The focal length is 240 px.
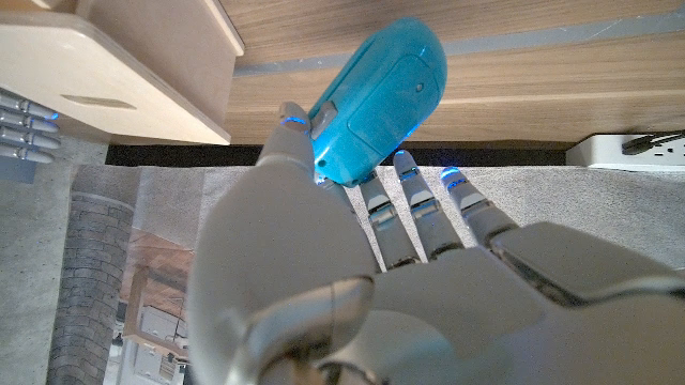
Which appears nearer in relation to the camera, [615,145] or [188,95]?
[188,95]

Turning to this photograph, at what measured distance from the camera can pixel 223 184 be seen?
56.7cm

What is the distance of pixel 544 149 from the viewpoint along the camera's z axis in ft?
1.418

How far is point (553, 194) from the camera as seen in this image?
37.2cm

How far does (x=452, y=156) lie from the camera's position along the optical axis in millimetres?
471

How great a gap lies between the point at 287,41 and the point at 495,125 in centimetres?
32.7

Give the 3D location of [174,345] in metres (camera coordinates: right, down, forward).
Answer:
(-0.389, 0.301, 0.547)

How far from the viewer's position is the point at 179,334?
54.8 cm

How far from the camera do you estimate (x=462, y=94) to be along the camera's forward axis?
0.310 m

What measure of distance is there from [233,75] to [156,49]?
0.175 meters

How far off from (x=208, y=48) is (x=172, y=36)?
0.042m

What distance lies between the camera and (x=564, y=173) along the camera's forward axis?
0.372 meters

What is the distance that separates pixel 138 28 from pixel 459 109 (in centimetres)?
35.7

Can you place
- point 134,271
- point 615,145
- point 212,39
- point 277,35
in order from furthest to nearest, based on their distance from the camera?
point 134,271
point 615,145
point 277,35
point 212,39

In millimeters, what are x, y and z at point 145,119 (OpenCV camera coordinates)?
(-182, -72, 217)

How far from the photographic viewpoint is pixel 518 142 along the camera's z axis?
0.419 m

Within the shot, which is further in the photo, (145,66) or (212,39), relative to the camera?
(212,39)
